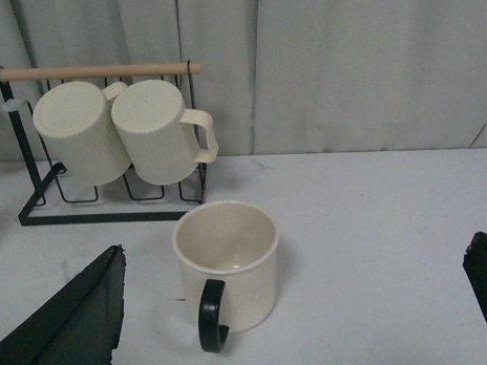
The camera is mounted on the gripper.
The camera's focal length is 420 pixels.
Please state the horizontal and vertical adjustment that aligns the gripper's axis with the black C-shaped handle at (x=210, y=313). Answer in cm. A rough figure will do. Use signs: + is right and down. [-3, 19]
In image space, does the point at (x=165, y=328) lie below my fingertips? yes
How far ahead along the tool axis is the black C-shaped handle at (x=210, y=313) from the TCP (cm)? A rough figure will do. 14
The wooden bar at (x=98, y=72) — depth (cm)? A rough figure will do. 48
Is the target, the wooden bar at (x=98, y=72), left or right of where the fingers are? left
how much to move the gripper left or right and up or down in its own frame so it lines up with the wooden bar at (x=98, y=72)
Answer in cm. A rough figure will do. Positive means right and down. [-18, 9]
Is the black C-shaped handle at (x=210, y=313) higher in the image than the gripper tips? no
